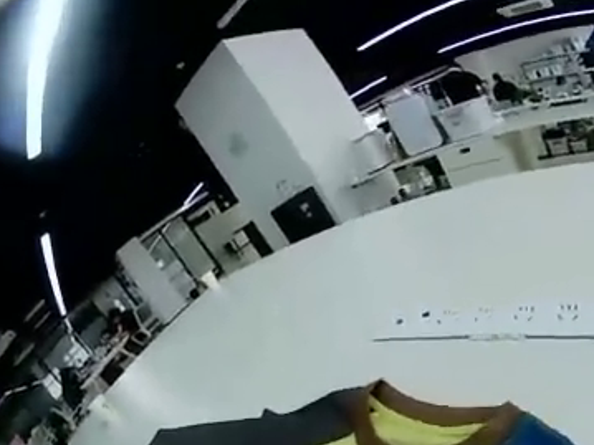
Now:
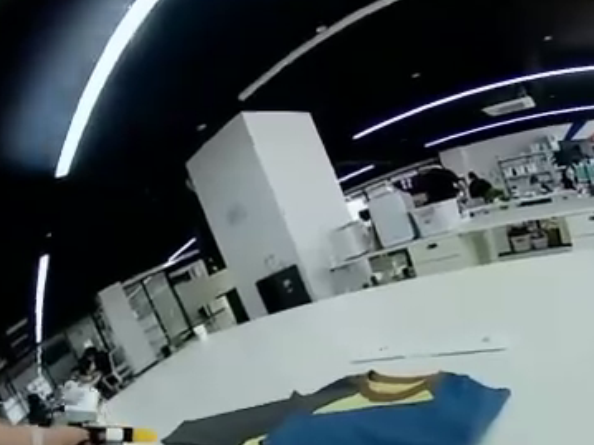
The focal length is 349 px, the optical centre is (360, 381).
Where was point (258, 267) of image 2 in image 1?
[271, 195]
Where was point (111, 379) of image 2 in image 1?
[140, 336]
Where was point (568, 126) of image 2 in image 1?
[591, 28]
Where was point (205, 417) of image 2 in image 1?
[181, 428]
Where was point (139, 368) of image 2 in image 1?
[167, 318]
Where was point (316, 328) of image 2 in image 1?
[329, 268]
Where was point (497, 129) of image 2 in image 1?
[515, 31]
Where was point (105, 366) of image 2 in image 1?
[131, 325]
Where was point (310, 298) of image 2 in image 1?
[332, 220]
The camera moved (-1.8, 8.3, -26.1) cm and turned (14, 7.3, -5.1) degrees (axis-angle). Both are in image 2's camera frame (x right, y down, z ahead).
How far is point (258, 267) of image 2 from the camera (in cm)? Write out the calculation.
Same point in image 1: (271, 195)
Lens distortion: too large to triangulate
Depth ~ 297.8 cm
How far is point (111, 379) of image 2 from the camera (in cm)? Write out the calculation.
Same point in image 1: (140, 336)
Lens distortion: too large to triangulate
Depth ~ 423.0 cm
